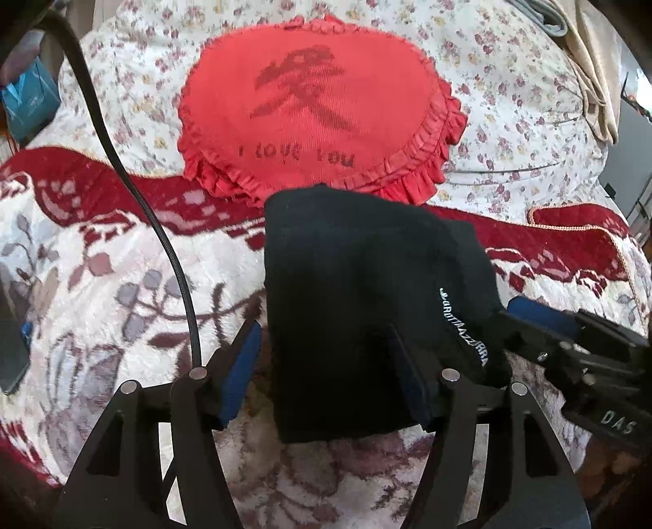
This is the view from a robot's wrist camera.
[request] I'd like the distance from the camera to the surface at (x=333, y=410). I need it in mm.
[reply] 117 mm.
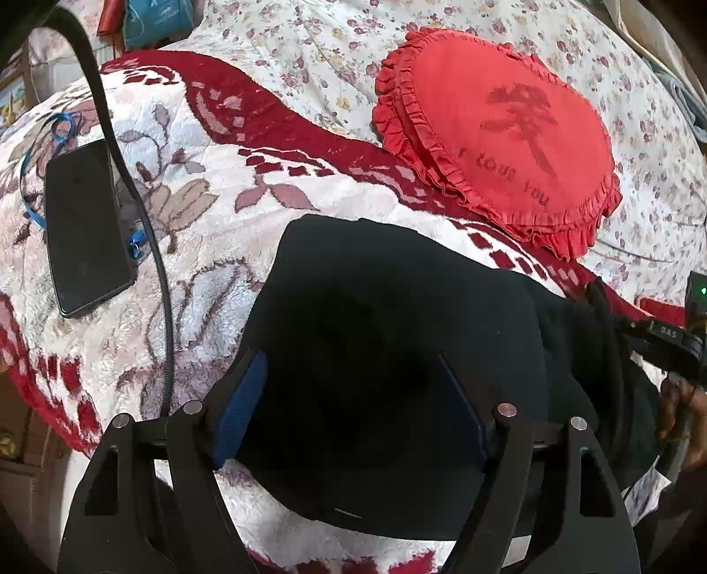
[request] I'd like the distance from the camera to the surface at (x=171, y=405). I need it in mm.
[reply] 118 mm.
